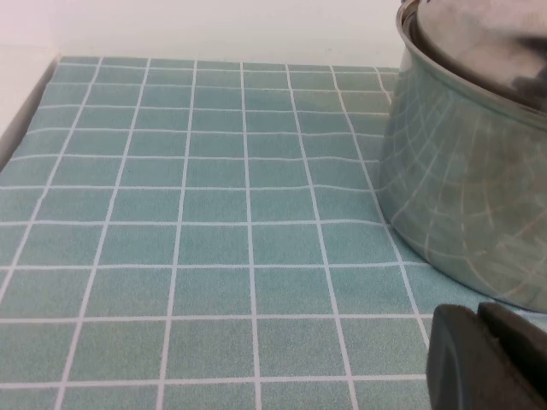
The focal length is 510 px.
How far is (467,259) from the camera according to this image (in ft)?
1.051

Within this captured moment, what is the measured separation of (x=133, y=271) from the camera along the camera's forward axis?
13.03 inches

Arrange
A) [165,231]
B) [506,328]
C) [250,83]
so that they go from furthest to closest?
[250,83] → [165,231] → [506,328]

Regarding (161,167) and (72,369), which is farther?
(161,167)

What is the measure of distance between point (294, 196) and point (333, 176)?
0.146 feet

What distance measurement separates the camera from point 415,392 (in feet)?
0.910

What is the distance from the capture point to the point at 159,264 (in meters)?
0.337

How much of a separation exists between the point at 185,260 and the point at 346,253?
0.358 feet

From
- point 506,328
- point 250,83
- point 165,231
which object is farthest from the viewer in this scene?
point 250,83

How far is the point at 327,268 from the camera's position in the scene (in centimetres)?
34.2

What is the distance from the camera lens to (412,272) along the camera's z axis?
0.344 meters

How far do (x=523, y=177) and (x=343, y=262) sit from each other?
125 mm

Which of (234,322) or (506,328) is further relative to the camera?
(234,322)

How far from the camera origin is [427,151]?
307mm

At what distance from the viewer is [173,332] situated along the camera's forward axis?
0.297 meters

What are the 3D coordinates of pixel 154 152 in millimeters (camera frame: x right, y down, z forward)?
(-98, -50, 437)

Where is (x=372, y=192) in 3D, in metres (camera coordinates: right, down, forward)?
(0.081, -0.015, 0.410)

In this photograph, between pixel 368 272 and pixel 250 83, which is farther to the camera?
pixel 250 83

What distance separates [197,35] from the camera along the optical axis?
22.71 inches

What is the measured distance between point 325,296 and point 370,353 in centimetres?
4.6

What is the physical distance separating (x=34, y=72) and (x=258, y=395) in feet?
1.412

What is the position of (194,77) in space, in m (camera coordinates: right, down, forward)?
(-0.080, -0.143, 0.550)

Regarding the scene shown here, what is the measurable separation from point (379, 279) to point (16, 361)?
8.56 inches
